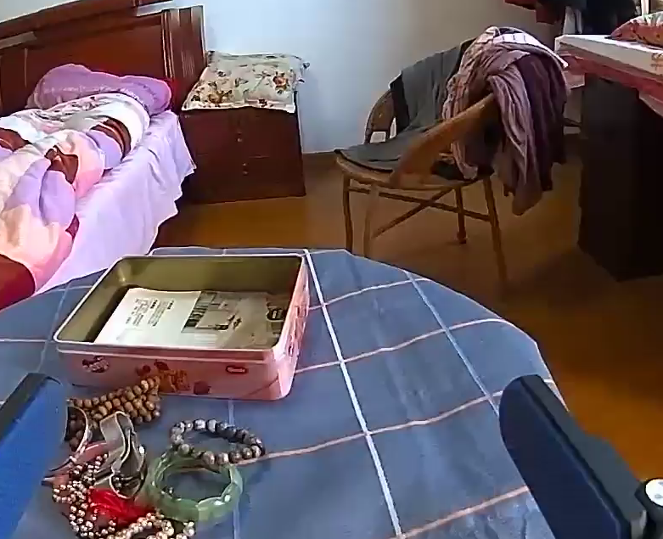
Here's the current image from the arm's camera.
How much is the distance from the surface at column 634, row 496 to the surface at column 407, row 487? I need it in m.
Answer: 0.252 m
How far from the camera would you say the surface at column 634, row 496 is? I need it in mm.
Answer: 69 mm
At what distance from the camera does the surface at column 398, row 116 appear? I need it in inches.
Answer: 65.9 in
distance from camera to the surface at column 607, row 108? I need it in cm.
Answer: 142.5 cm
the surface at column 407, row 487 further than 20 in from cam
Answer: no
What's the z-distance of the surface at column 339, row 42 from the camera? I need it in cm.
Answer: 242.2 cm
